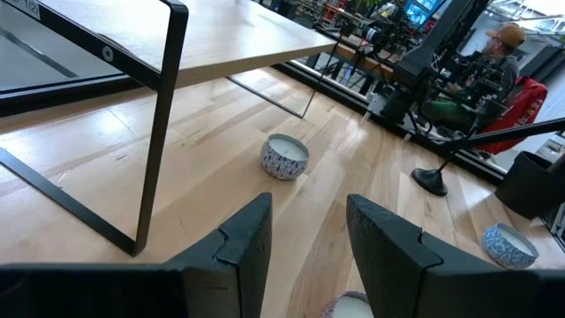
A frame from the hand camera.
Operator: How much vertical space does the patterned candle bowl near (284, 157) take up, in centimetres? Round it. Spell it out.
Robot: four centimetres
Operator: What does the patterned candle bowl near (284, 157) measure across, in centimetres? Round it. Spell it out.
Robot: six centimetres
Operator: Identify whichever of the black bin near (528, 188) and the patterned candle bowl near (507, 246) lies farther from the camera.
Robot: the black bin
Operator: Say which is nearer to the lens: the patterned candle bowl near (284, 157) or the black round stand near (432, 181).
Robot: the patterned candle bowl
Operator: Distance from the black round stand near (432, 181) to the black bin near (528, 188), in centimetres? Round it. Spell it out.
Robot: twenty-three centimetres
